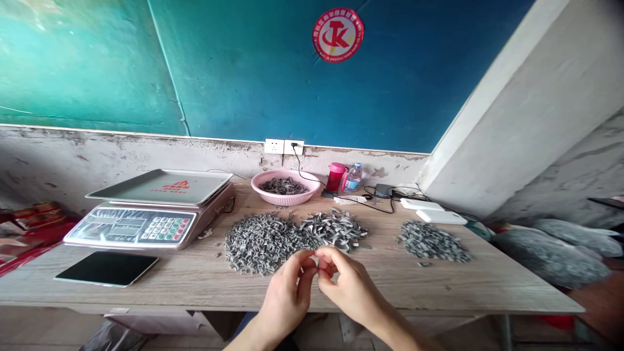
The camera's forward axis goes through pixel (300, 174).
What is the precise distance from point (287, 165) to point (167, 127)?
0.561 meters

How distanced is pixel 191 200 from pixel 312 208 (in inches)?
16.18

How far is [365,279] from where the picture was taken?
0.209 m

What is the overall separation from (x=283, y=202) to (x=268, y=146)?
1.134 feet

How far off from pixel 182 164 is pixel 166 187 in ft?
1.097

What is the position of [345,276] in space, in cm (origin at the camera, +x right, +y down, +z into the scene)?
(6.2, 18.7, 21.1)

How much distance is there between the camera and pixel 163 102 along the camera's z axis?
59.0 centimetres

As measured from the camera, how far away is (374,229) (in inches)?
20.67

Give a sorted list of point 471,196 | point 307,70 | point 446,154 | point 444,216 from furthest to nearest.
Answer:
1. point 471,196
2. point 446,154
3. point 444,216
4. point 307,70

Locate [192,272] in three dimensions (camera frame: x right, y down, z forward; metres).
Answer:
(-0.245, 0.296, 0.348)

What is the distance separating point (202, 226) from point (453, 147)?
3.338ft

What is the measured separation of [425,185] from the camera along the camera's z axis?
0.765 m

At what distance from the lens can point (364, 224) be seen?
21.80 inches

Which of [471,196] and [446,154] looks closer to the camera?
[446,154]

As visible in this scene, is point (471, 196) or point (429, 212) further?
point (471, 196)

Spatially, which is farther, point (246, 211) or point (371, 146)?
point (371, 146)

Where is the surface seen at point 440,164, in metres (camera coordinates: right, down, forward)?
(0.643, -0.064, 0.702)

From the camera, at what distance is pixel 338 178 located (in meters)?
0.725

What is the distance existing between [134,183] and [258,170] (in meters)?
0.455

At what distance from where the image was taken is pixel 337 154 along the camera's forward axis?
73.8 cm

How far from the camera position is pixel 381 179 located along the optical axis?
83.2 cm

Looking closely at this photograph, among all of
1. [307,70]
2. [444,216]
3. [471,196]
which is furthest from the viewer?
[471,196]

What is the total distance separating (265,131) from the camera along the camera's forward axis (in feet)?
2.211
